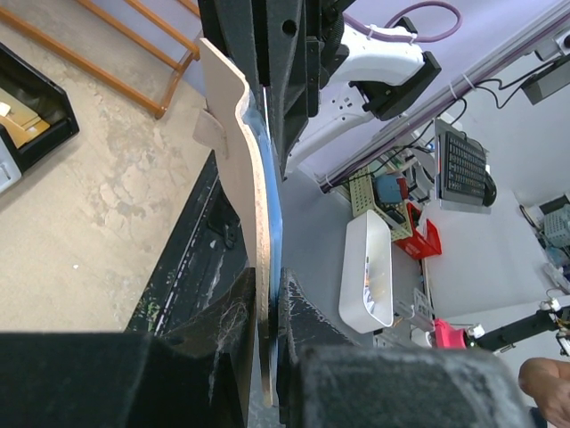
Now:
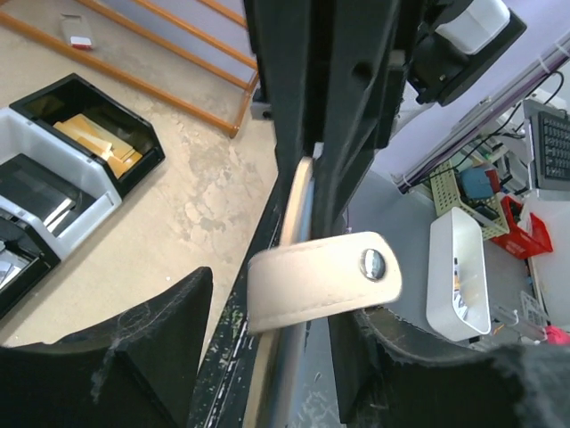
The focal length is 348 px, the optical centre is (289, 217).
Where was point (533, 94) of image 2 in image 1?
[442, 115]
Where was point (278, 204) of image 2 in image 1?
[202, 194]
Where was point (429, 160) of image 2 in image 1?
[350, 164]
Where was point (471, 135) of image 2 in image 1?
[389, 144]
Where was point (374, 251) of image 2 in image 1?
moved
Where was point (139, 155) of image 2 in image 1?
[46, 125]
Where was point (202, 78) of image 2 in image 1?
[127, 48]
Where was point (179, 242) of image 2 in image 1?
[91, 226]
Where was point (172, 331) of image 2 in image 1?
on the gripper
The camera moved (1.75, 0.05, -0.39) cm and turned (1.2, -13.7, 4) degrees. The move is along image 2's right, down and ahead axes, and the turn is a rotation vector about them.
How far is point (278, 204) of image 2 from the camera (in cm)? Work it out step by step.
Same point in image 1: (202, 194)
Lens distortion: small
Without the rotation = (202, 194) rotated by (-1.2, 13.7, -4) degrees = (286, 205)
Disparity in x = 286 - 278 = 8 px, too small to triangulate
Estimated depth ~ 72.6 cm
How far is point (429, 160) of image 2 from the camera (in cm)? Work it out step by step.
Same point in image 1: (350, 164)
Lens distortion: small
Without the rotation = (350, 164) rotated by (-1.2, 13.7, -4) degrees = (437, 160)
Disparity in x = 437 - 429 = 8 px, too small to triangulate
Estimated depth ~ 90.8 cm
